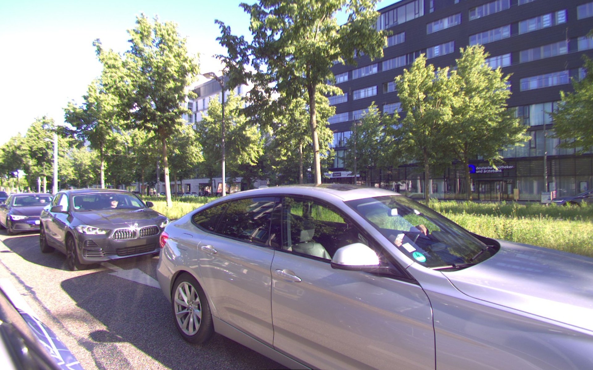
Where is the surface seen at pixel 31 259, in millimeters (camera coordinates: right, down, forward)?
(-5842, 1638, 6899)

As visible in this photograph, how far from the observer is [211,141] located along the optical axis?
29.9 metres

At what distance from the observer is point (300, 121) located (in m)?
23.6

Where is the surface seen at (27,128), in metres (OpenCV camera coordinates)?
(-36.82, -7.58, 42.91)

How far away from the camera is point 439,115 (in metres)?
17.6

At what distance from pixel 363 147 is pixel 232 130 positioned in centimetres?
1373

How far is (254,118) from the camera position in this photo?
1178cm

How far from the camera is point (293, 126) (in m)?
25.2

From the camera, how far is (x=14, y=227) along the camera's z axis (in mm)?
10307

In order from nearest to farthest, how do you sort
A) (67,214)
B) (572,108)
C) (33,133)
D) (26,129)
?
(67,214) < (572,108) < (33,133) < (26,129)

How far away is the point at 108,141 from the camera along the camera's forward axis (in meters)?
22.3

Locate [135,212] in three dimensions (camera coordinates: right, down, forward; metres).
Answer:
(-3.27, 0.59, 6.42)

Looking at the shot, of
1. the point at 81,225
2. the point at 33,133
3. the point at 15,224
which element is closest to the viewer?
the point at 81,225

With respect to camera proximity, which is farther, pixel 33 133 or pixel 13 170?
pixel 13 170

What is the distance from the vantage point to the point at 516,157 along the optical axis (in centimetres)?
3586

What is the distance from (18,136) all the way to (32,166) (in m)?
12.0

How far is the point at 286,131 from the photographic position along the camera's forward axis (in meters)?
25.6

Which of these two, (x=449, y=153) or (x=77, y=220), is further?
(x=449, y=153)

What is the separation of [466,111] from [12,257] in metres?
28.2

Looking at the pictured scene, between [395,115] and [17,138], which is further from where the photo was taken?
[17,138]

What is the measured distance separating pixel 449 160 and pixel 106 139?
27406 millimetres

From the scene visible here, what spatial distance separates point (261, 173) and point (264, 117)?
116 feet

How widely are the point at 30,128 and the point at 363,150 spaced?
126 feet
